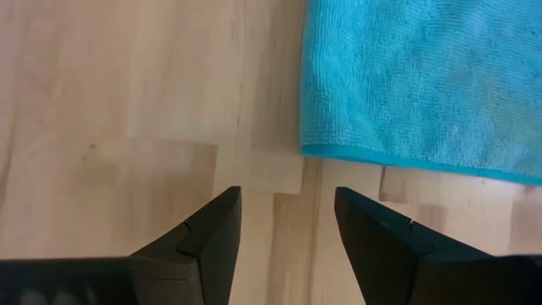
Which way should I jog the tool to line it up with the blue cloth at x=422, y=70, left or right? right
How much up or down, in gripper terms, separates the jaws' aim from the blue cloth? Answer in millimeters. Use signs: + is up. 45
Tool tip moves 30 mm along its heading. Still short of the blue cloth afterwards? Write 1 for yes and 0 for no. 1
